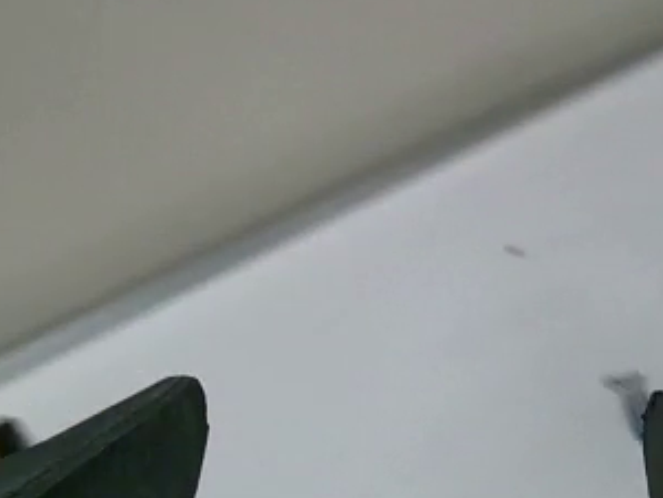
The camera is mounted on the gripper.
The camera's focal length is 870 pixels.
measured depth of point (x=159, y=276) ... 79.0 centimetres
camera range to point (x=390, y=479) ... 58.1 centimetres
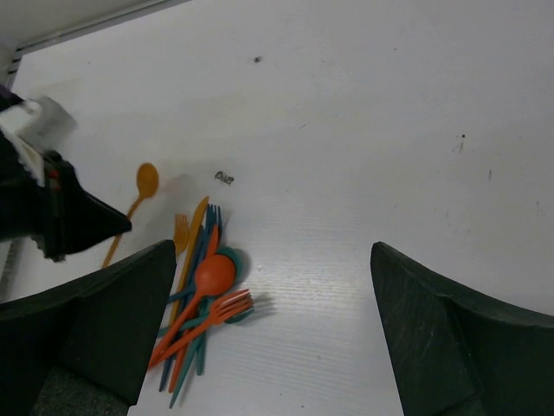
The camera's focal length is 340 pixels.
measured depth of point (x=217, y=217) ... 39.7 centimetres
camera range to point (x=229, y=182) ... 41.4 centimetres
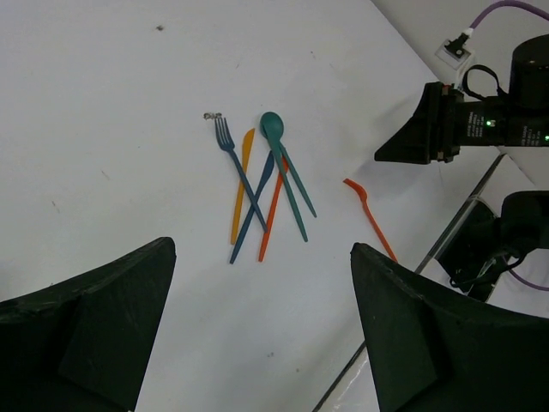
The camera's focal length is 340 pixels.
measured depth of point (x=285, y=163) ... 51.5 centimetres
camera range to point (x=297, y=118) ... 56.1 centimetres
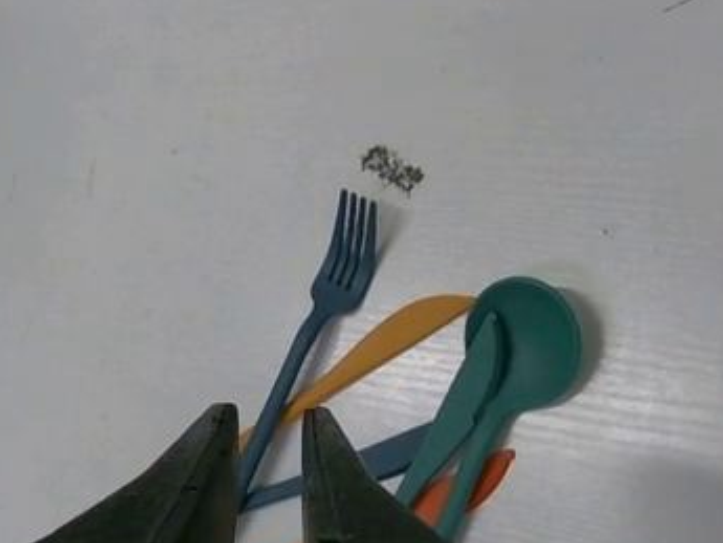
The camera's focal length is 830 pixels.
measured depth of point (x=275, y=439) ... 33.0 centimetres
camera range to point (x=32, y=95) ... 45.5 centimetres
